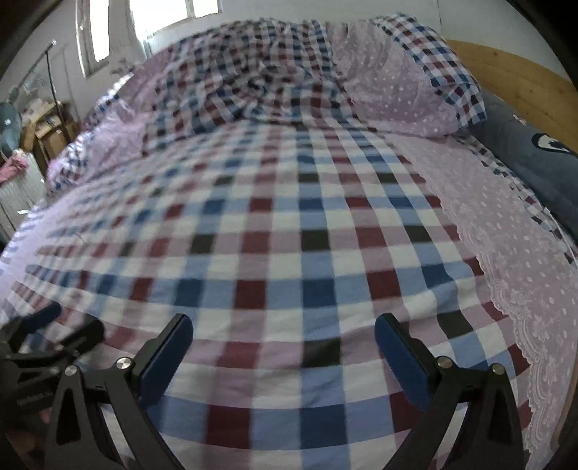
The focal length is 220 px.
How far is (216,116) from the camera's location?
1.429ft

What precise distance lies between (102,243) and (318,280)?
25.9 centimetres

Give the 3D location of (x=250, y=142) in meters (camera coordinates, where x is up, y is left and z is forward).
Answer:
(0.182, 0.059, 0.341)

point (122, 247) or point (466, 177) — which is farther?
point (466, 177)

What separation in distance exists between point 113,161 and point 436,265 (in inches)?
25.80

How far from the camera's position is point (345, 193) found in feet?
0.74

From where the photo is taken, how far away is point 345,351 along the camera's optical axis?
0.12 metres

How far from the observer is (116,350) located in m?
0.12

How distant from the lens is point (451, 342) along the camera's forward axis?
4.24 inches

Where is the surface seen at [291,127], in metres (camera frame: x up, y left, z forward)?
(0.240, -0.012, 0.386)

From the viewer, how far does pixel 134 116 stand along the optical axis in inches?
18.88

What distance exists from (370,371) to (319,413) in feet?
0.12

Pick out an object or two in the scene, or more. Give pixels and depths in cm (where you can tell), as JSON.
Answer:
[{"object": "dark blue cushion", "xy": [534, 155]}, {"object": "window", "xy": [195, 7]}, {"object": "wooden headboard", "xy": [506, 79]}, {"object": "dotted lilac pillow", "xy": [393, 94], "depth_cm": 39.0}]

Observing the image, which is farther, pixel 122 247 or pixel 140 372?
pixel 122 247

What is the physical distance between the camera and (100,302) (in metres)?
0.15

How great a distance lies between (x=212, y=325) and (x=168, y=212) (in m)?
0.15

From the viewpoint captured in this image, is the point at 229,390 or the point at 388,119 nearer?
the point at 229,390

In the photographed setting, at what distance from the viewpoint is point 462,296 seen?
129 mm
